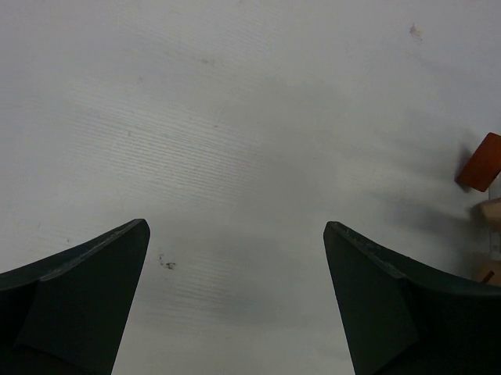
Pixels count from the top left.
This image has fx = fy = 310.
Q: Would the pale block @ (491, 215) be to the left of the fingers in this picture? Return a boolean.
A: false
Q: Determine whether a 7 cm forward translation of the gripper moves the fingertips beyond the point level with the pale block @ (491, 215). Return a boolean.
A: false
Q: Quick check: is the hand left or right of the red-brown block @ (479, 162) in the frame?
A: left
